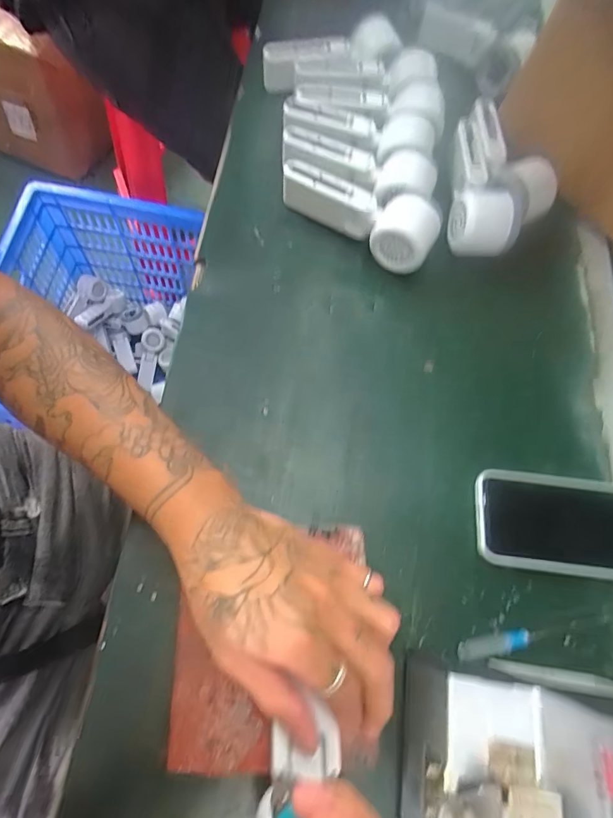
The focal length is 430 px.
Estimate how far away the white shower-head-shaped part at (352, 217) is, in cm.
43.0
